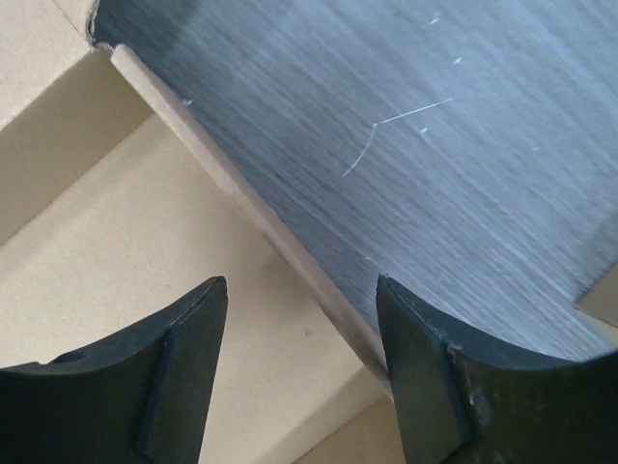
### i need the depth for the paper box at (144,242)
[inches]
7.1 in

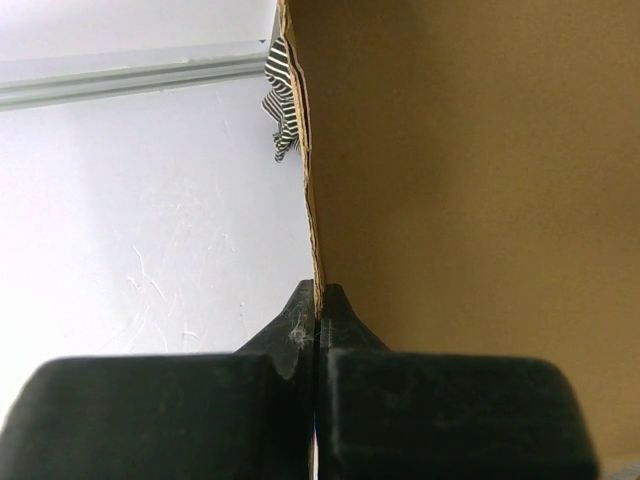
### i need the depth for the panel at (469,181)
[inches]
6.8 in

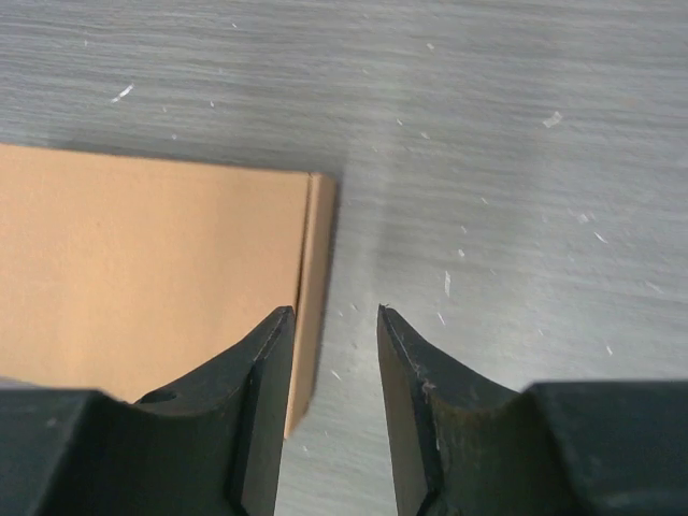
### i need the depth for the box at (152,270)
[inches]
11.6 in

